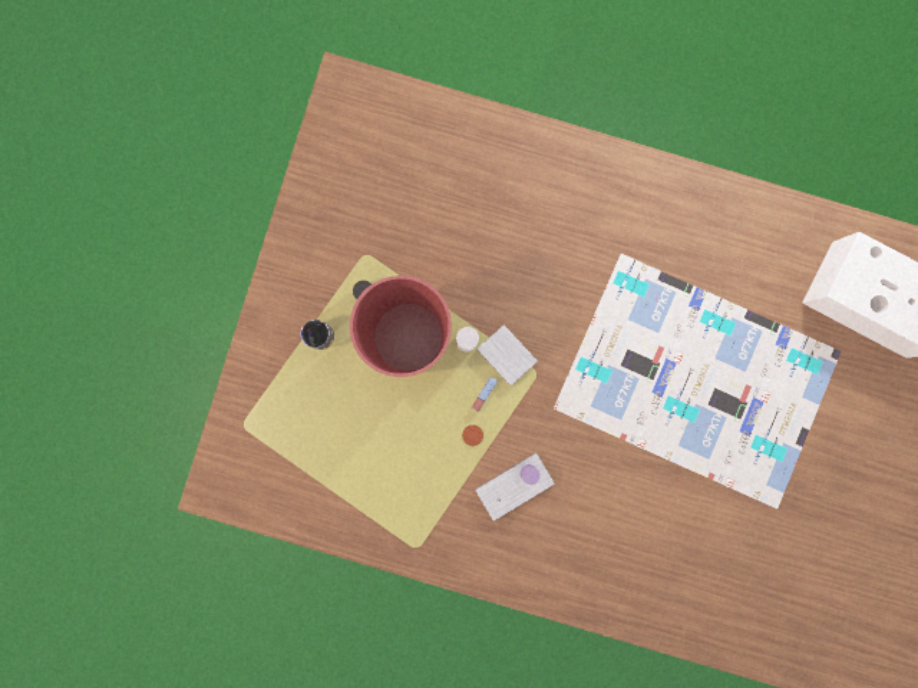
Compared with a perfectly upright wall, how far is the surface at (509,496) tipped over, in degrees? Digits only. 90
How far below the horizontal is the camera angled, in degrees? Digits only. 86
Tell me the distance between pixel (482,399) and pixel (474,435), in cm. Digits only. 4.5
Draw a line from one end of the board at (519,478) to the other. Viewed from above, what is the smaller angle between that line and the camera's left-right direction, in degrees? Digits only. 31
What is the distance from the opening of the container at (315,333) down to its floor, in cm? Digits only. 3.6
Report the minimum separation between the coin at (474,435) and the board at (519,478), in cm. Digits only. 4.3
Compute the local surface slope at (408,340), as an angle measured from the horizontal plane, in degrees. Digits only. 0
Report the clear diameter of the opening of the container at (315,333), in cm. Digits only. 3.1
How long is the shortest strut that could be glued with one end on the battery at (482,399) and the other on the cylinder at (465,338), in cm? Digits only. 3.9
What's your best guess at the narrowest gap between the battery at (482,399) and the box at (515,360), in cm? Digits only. 0.8
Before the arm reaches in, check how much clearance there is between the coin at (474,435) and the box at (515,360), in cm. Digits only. 6.2
